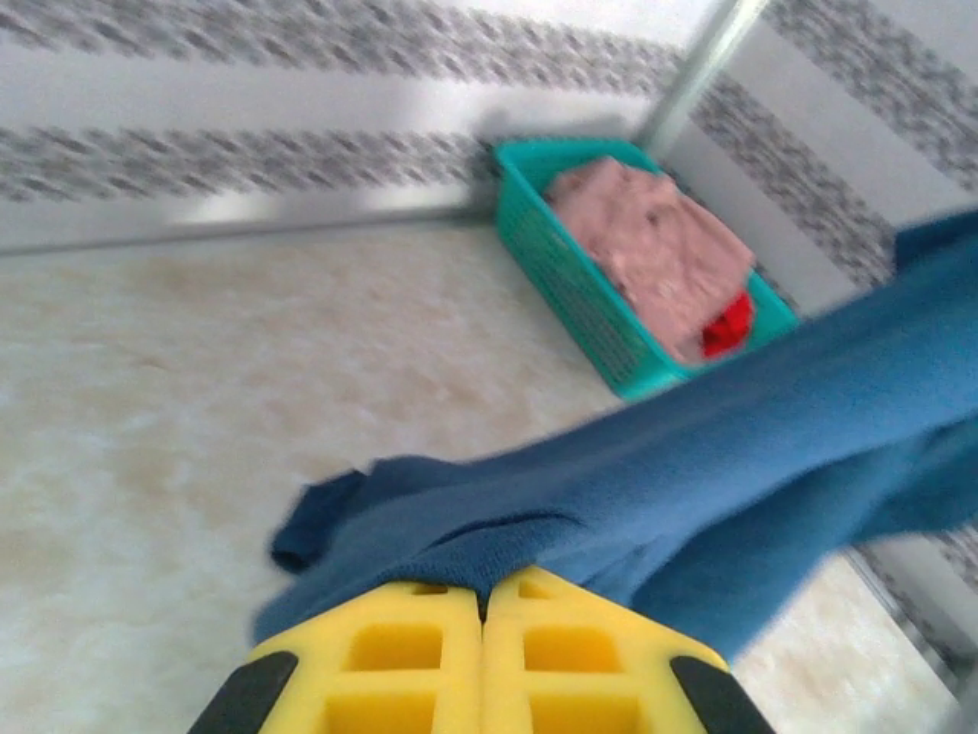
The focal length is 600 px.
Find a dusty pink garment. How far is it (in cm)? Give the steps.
Position in the image: (650, 253)
Edge pixels: (593, 162), (718, 313)
Span in pixels = sqrt((718 - 593)^2 + (313 - 162)^2) = 196 px
Actual span ≈ 24.4 cm
Distance from the camera = focal length * actual span / span in pixels = 600 * 24.4 / 196 = 74.7 cm
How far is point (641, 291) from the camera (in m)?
0.716
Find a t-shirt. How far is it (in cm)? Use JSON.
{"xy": [718, 474], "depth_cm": 10.7}
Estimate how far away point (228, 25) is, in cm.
45.9
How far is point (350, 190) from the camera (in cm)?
65.8
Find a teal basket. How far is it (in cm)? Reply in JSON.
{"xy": [589, 306], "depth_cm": 64.8}
